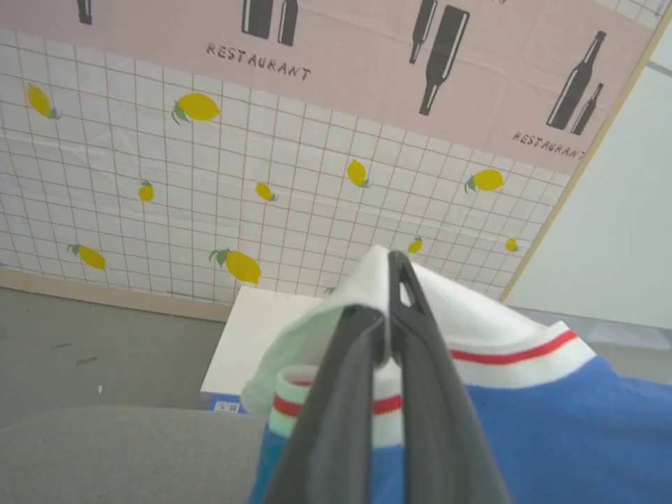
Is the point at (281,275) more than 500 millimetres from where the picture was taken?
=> Yes
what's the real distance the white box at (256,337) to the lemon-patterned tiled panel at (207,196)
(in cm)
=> 32.0 centimetres
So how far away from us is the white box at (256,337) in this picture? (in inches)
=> 30.6 inches
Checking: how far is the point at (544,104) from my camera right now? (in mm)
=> 619 millimetres
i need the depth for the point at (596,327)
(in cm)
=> 126.8 centimetres
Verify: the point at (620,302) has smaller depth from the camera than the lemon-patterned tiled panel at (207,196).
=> No
